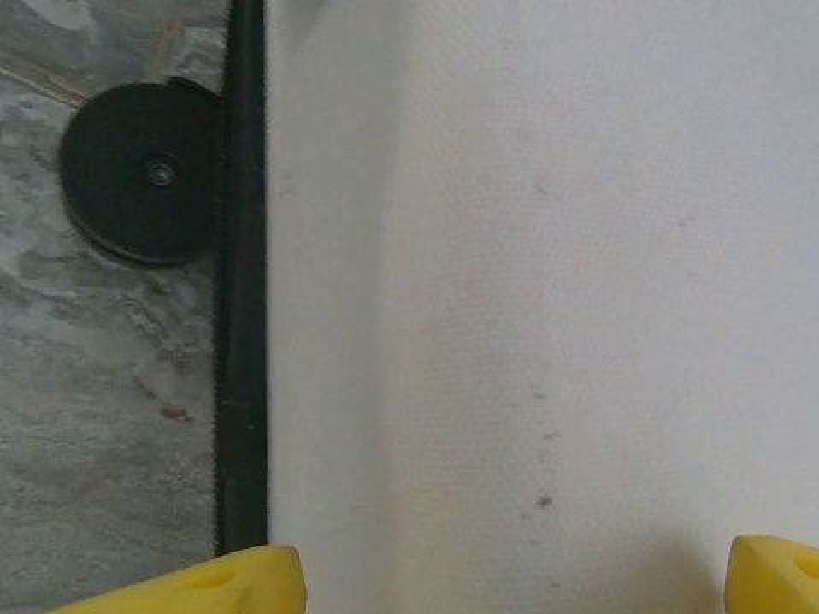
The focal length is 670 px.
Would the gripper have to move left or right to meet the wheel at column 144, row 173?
left

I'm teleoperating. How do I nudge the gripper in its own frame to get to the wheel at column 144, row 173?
118 mm to the left; 23 mm up; 145 mm forward

